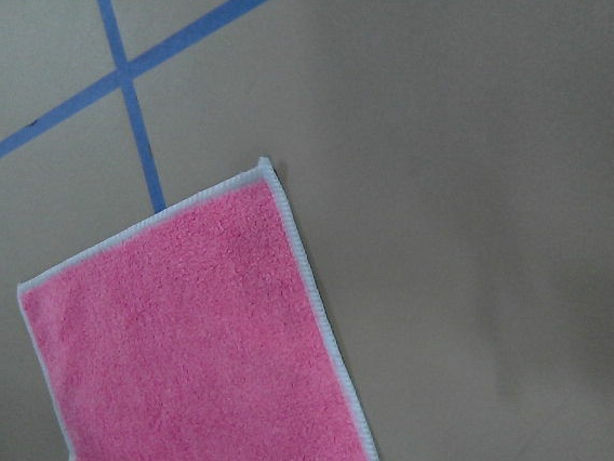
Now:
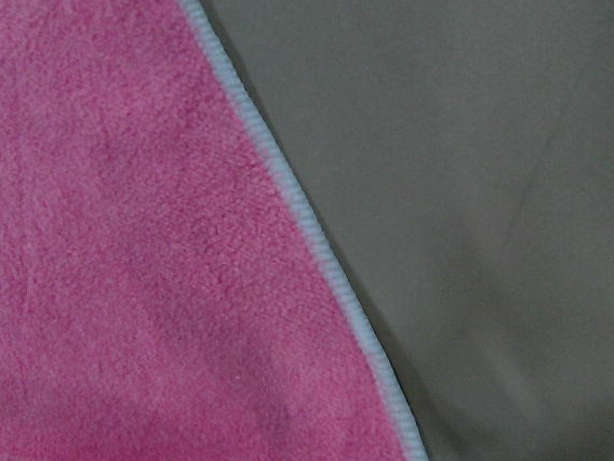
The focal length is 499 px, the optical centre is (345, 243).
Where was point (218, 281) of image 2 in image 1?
[303, 460]
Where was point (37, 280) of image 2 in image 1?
[169, 413]
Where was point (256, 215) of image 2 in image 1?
[336, 431]
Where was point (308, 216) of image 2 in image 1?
[369, 443]
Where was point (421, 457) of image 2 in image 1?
out of view
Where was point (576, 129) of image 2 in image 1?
[536, 455]
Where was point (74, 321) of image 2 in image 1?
[191, 447]
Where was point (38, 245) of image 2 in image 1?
[176, 393]
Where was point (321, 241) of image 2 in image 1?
[375, 460]
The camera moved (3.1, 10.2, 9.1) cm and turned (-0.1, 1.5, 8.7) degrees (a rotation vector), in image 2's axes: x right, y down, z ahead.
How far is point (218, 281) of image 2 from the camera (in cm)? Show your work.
Match in image 1: (303, 460)
Lens distortion: small
Without the rotation = (303, 460) rotated by (0.1, -1.5, -8.7) degrees = (323, 464)
Shift in y = 464 - 281 = 183 px
Pixels from centre = 464 - 243 = 221 px
Depth = (focal length * move down - pixels from centre * move ahead) / shift = (499 * 10.2 - 221 * 9.1) / 183 = (5089.8 - 2011.1) / 183 = 3078.7 / 183 = 16.8 cm
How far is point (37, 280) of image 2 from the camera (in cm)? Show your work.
Match in image 1: (169, 413)
Lens distortion: small
Without the rotation = (169, 413) rotated by (0.1, -1.5, -8.7) degrees = (182, 439)
Shift in y = 439 - 280 = 159 px
Pixels from centre = 439 - 243 = 196 px
Depth = (focal length * move down - pixels from centre * move ahead) / shift = (499 * 10.2 - 196 * 9.1) / 159 = (5089.8 - 1783.6) / 159 = 3306.2 / 159 = 20.8 cm
